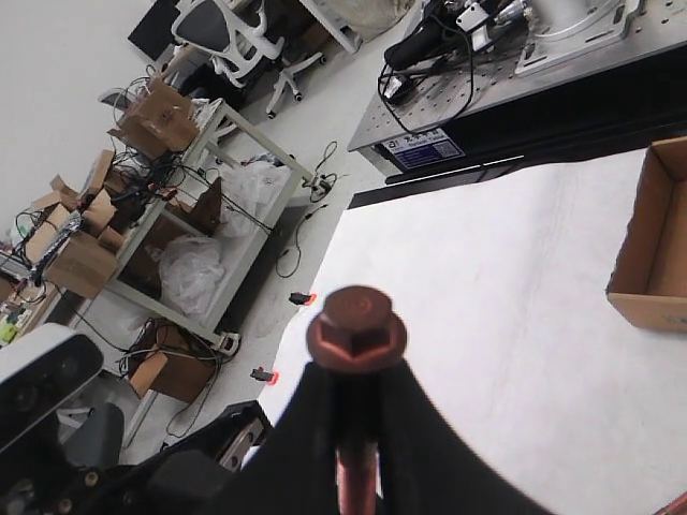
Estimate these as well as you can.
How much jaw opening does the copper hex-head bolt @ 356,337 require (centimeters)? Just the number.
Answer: 1.8
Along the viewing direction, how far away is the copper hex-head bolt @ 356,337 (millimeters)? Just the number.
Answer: 92
